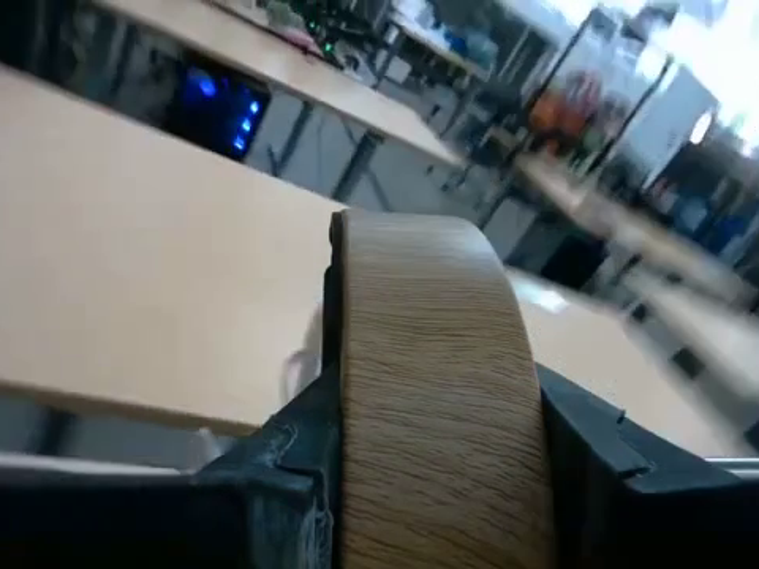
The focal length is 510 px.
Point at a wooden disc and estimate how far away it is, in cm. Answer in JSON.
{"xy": [446, 481], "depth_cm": 7.8}
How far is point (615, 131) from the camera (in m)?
4.004
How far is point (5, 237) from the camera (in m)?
0.614
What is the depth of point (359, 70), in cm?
309.4
